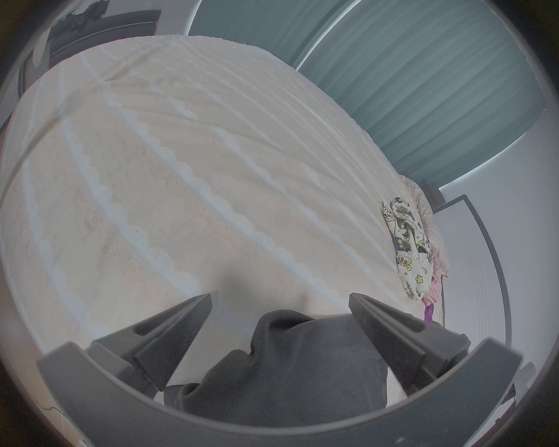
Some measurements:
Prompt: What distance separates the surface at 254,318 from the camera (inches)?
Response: 4.8 in.

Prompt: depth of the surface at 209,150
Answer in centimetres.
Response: 16.2 cm.

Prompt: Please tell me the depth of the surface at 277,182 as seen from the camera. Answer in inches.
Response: 7.9 in.

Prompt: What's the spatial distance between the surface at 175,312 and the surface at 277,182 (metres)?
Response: 0.180 m.

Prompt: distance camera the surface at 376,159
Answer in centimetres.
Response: 65.3 cm.

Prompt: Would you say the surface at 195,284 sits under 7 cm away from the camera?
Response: No.

